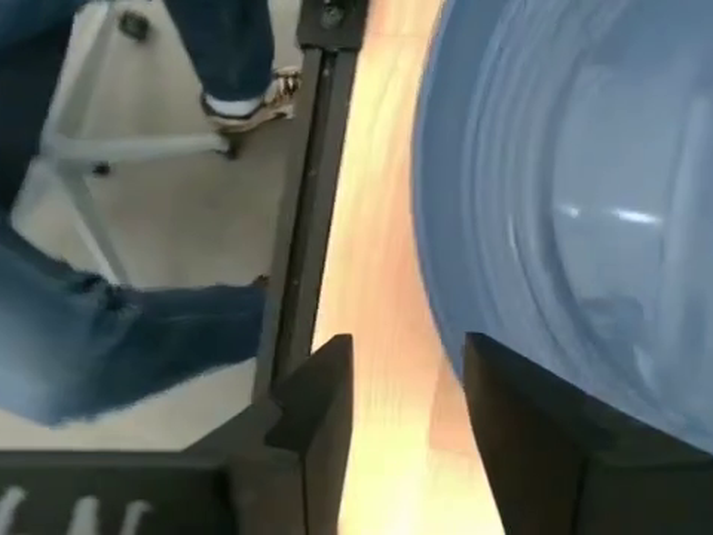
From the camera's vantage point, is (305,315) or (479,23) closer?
(479,23)

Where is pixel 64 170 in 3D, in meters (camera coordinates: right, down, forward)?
(-0.544, -0.181, 0.896)

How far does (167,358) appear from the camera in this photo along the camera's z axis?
47.9cm

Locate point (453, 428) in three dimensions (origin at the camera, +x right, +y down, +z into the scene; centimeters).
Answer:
(3.2, 5.4, 15.9)

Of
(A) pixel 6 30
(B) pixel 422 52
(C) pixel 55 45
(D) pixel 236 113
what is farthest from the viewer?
(D) pixel 236 113

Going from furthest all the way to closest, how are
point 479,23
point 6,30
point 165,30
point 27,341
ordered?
point 165,30
point 6,30
point 27,341
point 479,23

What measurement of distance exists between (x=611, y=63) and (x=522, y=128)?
0.111ft

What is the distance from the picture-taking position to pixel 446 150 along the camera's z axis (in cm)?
13.9

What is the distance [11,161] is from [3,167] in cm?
1.1

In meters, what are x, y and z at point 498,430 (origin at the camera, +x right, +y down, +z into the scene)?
(0.025, 0.028, 0.083)

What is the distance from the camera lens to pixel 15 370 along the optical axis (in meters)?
0.406

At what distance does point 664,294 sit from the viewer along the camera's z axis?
146 mm

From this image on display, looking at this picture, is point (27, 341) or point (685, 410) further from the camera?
point (27, 341)

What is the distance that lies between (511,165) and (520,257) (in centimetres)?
3.0

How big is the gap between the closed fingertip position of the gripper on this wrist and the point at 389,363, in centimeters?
5.7

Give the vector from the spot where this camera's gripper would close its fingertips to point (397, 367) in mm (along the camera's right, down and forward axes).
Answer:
(2, 15, 54)

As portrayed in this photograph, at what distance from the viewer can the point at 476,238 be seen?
0.154 meters

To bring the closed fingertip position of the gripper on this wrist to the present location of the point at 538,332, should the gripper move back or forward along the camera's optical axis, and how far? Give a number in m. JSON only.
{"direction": "forward", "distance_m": 0.045}

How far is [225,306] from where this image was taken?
541mm

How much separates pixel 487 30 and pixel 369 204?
0.064m

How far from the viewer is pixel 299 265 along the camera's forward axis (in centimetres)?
17.2

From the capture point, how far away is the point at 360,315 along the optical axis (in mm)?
166

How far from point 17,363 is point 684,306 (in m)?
0.471

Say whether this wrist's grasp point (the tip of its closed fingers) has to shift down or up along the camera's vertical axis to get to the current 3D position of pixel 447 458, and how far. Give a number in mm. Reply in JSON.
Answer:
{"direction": "down", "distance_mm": 45}

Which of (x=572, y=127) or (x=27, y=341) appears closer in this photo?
(x=572, y=127)

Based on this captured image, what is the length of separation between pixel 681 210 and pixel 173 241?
97.0 centimetres

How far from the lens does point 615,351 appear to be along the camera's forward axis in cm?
14.5
